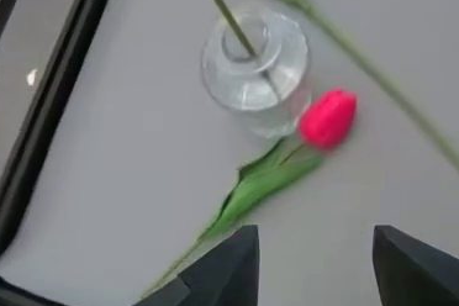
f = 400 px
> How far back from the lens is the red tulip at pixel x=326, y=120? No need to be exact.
29 centimeters
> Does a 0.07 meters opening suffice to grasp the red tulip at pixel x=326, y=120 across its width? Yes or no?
yes
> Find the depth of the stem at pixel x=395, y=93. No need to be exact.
31 centimeters
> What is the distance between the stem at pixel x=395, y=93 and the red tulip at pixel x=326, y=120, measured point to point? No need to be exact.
6 centimeters
